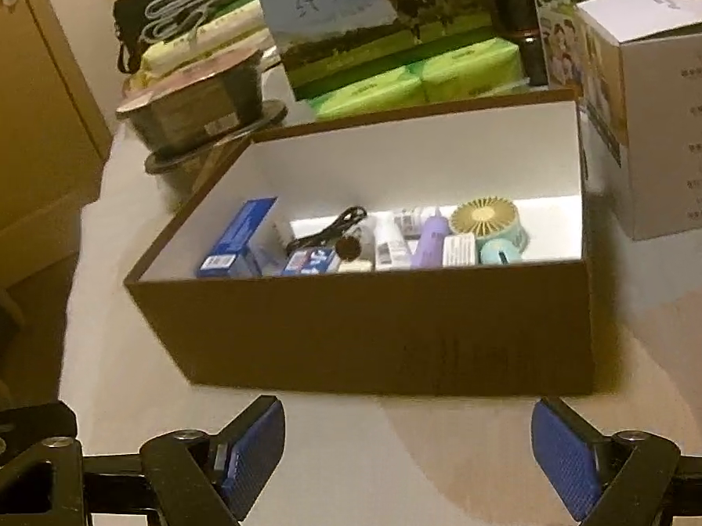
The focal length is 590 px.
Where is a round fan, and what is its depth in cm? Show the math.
Location: (490, 218)
Endpoints: (450, 221), (520, 224)
Apparent size = sqrt((520 - 450)**2 + (224 - 221)**2) = 70 px
Actual size ~ 6.2 cm
Distance from the camera = focal length * actual size / apparent size = 590 * 6.2 / 70 = 52.3 cm
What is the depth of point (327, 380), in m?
0.429
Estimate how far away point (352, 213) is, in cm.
61.0
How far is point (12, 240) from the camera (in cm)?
180.0
